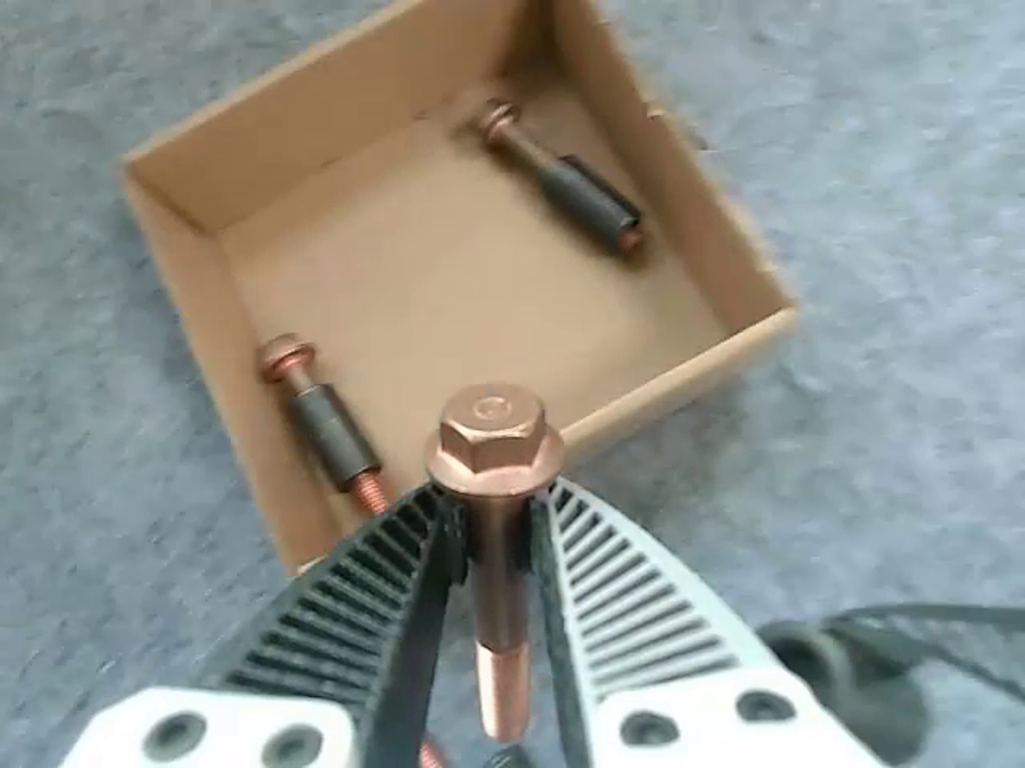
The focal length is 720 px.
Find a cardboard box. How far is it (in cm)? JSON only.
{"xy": [329, 207], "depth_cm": 27.8}
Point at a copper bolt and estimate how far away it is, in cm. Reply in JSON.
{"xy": [492, 452], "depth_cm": 10.9}
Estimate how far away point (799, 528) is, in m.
0.231
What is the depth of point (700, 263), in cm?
24.3
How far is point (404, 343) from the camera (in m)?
0.262
